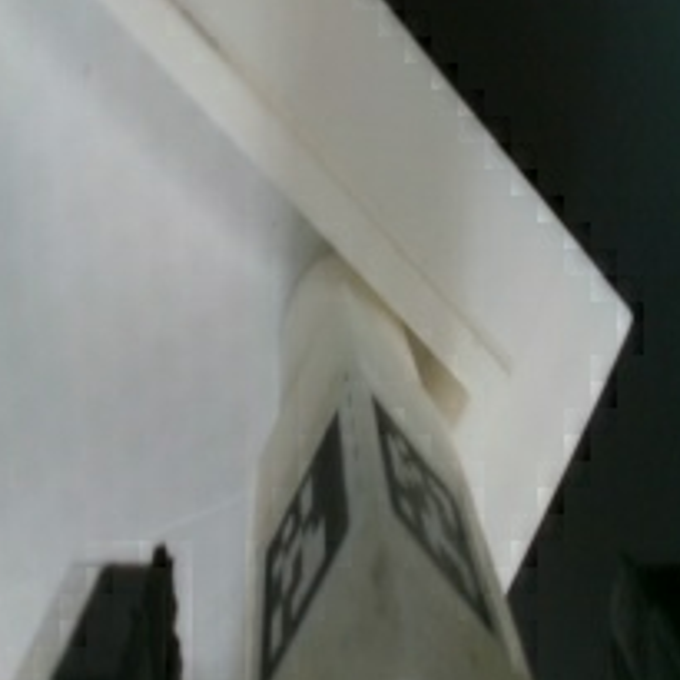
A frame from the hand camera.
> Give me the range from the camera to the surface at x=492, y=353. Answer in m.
I'd say 0.118 m.
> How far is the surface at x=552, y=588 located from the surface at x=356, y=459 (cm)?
Close to 11.6 cm.
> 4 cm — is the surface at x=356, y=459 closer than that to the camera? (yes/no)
no
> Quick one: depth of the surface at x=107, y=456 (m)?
Its depth is about 0.143 m.
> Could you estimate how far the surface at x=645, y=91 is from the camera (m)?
Estimated at 0.135 m.
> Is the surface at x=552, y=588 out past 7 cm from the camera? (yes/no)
yes
